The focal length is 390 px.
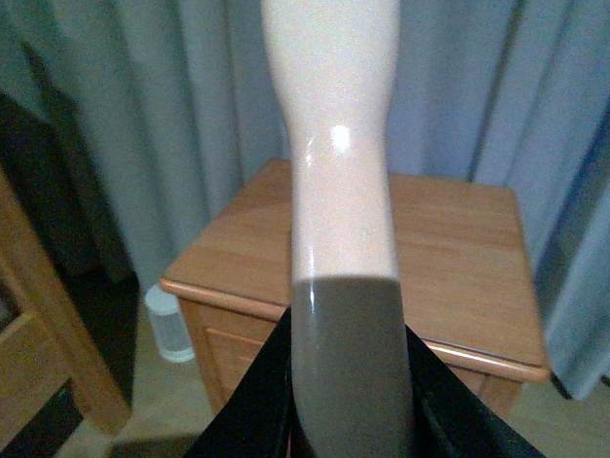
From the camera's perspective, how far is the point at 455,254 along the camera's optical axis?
52.1 cm

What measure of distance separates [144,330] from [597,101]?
93.4 cm

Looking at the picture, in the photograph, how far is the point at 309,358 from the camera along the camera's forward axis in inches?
2.85

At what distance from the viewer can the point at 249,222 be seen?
1.958 ft

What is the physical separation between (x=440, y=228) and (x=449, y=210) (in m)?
0.052

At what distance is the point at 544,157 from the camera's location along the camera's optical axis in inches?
22.82

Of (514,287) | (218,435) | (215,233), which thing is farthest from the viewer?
(215,233)

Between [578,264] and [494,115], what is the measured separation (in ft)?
0.842

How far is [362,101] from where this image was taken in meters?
0.092

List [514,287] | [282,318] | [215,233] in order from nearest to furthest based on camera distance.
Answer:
[282,318]
[514,287]
[215,233]

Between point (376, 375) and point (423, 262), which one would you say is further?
point (423, 262)

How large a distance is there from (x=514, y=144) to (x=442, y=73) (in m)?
0.162

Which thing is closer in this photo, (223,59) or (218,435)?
(218,435)

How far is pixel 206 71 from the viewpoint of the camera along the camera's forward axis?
66.4cm

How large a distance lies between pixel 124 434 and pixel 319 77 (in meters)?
0.815

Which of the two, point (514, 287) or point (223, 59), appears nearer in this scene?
point (514, 287)

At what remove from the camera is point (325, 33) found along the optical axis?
9.3 cm

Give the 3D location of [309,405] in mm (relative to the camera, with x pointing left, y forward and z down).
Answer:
(-1, 70, 32)

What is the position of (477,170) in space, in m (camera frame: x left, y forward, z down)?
(-0.295, 0.659, -0.100)

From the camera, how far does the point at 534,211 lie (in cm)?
62.0

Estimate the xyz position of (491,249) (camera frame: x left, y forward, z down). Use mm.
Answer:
(-259, 533, 28)

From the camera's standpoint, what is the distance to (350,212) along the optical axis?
83 millimetres

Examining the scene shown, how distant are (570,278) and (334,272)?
2.126 ft
